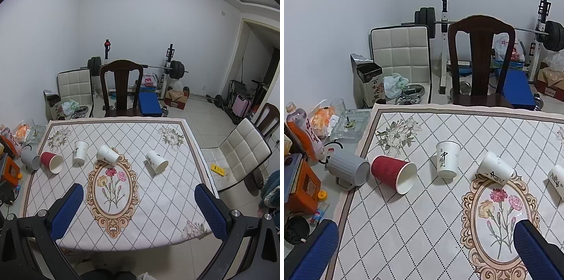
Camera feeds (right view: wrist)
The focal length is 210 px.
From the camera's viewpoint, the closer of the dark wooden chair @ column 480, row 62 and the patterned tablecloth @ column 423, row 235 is the patterned tablecloth.
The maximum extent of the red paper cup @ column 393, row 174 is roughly 127 mm.
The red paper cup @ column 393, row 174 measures 74 mm across.
